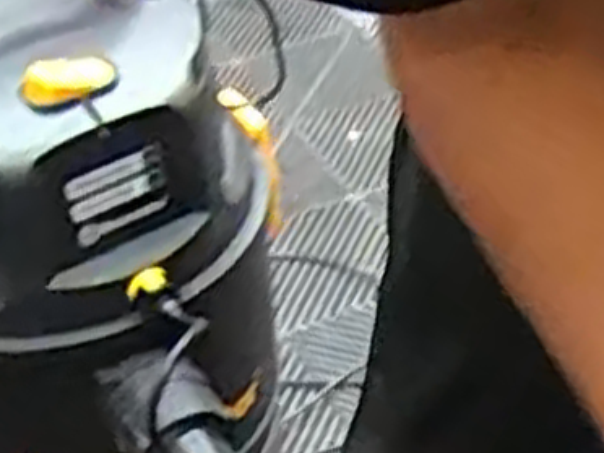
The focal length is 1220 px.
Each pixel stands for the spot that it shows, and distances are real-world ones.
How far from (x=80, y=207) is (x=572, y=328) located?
0.413m

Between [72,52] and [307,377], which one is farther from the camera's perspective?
[307,377]

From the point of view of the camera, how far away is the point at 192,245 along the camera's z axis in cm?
78.7

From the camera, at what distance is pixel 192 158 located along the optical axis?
2.546 feet

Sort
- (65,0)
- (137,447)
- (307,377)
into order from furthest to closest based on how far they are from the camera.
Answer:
(307,377) > (65,0) > (137,447)

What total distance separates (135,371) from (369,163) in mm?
894

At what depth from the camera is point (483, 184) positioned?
0.401 metres

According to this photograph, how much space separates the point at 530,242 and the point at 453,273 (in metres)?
0.273

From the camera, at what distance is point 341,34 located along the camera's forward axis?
70.93 inches

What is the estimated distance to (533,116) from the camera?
0.385m

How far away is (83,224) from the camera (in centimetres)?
73.6

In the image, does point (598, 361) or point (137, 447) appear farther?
point (137, 447)

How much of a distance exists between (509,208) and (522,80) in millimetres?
39

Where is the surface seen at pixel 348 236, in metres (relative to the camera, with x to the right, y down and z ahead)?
(0.056, 0.013, 1.527)

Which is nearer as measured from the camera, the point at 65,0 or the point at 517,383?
the point at 517,383

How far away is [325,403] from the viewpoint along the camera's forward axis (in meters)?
1.294

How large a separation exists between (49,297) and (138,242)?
66mm

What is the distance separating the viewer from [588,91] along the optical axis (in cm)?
39.0

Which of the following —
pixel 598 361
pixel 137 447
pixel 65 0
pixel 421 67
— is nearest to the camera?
pixel 598 361

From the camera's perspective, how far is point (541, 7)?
1.280 ft

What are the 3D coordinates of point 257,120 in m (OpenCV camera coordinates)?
(-0.034, -0.077, 0.911)

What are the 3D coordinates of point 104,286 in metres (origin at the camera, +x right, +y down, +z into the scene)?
(-0.124, 0.038, 0.764)

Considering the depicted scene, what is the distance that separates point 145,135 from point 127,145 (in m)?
0.013
